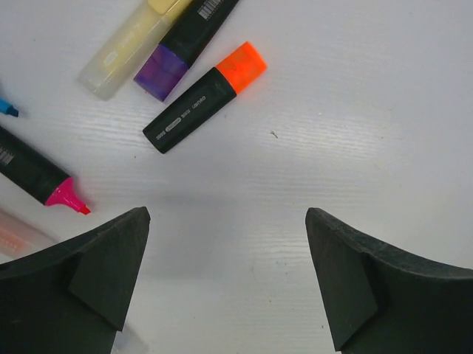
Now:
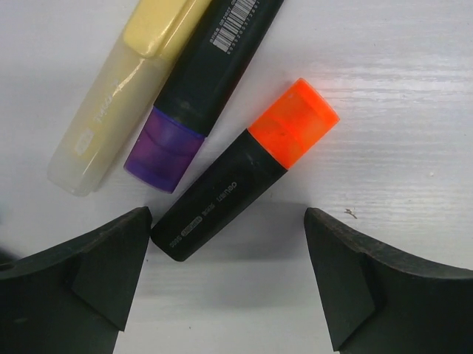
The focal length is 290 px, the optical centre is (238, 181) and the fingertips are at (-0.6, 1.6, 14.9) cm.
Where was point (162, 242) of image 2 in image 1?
[151, 135]
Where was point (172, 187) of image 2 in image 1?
[163, 97]
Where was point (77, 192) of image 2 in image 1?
[98, 93]
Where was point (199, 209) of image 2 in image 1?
[179, 113]
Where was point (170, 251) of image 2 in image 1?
[156, 142]
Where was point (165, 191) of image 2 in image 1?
[159, 99]
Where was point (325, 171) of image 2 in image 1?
[258, 104]
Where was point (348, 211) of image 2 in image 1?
[272, 132]
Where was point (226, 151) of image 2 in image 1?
[200, 78]
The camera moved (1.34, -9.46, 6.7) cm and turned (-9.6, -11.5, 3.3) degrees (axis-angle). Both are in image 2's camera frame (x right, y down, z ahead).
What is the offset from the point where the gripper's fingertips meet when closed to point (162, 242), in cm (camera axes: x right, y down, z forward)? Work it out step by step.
Match in image 1: (151, 135)
Lens distortion: small
Without the rotation = (151, 135) rotated by (9.6, 11.5, -3.3) degrees = (206, 90)
Parallax in y = 90 − 242 = -152 px
Pixels from centre = 90 − 181 = -91 px
Depth = (focal length × move down − pixels from centre × move ahead) ÷ parallax = (290 × (-9.46) − (-91) × 6.7) ÷ (-152) = (-2743.4 − (-609.7)) ÷ (-152) = -2133.7 ÷ (-152) = 14.0 cm
Right of the camera = (x − centre x) × depth ÷ focal length = (162 − 238) × 14.0 ÷ 290 = -3.7 cm
Down from the camera = (y − centre y) × depth ÷ focal length = (242 − 181) × 14.0 ÷ 290 = 2.9 cm
Offset = (right, down, depth) − fingertips = (-3.7, 2.9, 14.0) − (-0.6, 1.6, 14.9) = (-3.1, 1.3, -0.9) cm
Between the fingers? maybe
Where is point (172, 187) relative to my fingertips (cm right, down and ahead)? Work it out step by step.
Match in image 1: (163, 97)
Lens distortion: small
Without the rotation = (163, 97) rotated by (9.6, 11.5, -3.3) degrees = (214, 48)
Parallax in y = 48 − 187 = -139 px
Pixels from centre = 48 − 181 = -133 px
Depth = (focal length × move down − pixels from centre × move ahead) ÷ parallax = (290 × (-9.46) − (-133) × 6.7) ÷ (-139) = (-2743.4 − (-891.1)) ÷ (-139) = -1852.3 ÷ (-139) = 13.3 cm
Right of the camera = (x − centre x) × depth ÷ focal length = (172 − 238) × 13.3 ÷ 290 = -3.0 cm
Down from the camera = (y − centre y) × depth ÷ focal length = (187 − 181) × 13.3 ÷ 290 = 0.3 cm
Offset = (right, down, depth) − fingertips = (-3.0, 0.3, 13.3) − (-0.6, 1.6, 14.9) = (-2.4, -1.3, -1.6) cm
Between the fingers? no
